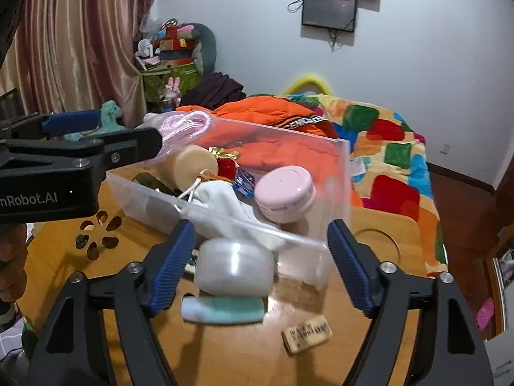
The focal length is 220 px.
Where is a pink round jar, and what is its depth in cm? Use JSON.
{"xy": [286, 195], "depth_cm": 20.3}
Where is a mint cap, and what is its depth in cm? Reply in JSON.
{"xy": [224, 310], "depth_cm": 15.4}
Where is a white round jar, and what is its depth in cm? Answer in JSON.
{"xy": [235, 268], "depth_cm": 14.2}
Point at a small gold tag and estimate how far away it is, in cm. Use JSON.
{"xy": [308, 335], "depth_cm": 14.0}
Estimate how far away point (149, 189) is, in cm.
18.0
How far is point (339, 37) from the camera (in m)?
1.36
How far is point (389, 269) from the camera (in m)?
0.07
